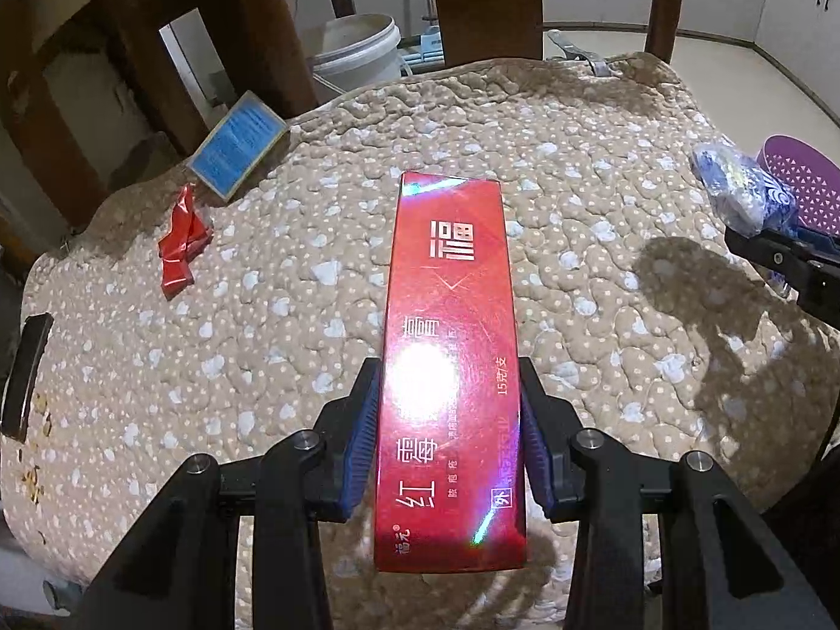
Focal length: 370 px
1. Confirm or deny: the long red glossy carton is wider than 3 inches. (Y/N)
N.
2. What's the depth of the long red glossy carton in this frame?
Approx. 4.1 inches.
